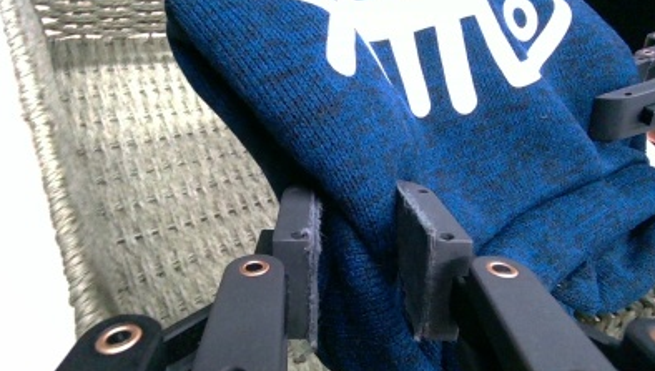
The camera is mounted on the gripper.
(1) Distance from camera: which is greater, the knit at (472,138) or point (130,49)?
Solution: point (130,49)
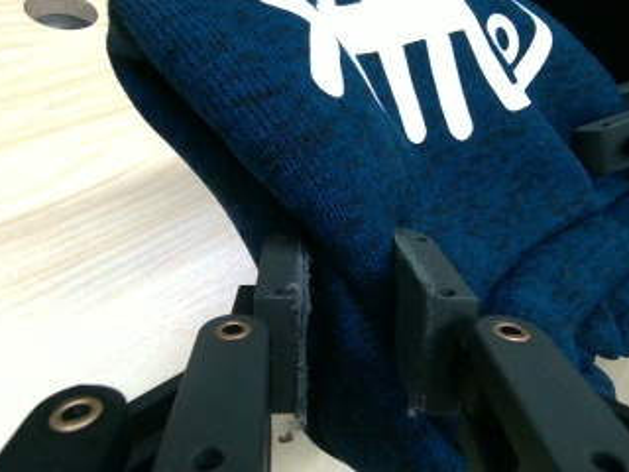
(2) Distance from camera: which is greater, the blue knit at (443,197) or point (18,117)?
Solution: point (18,117)
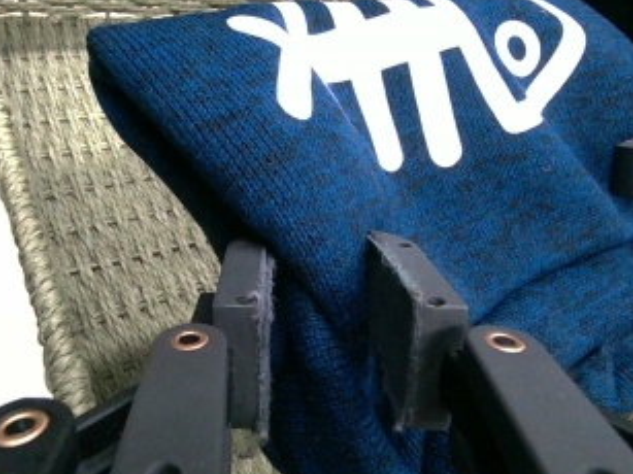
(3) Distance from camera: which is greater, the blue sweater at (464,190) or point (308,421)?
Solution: the blue sweater at (464,190)
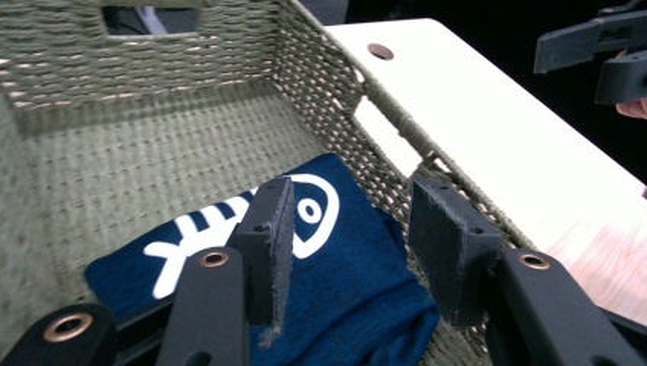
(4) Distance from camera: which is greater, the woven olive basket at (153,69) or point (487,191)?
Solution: point (487,191)
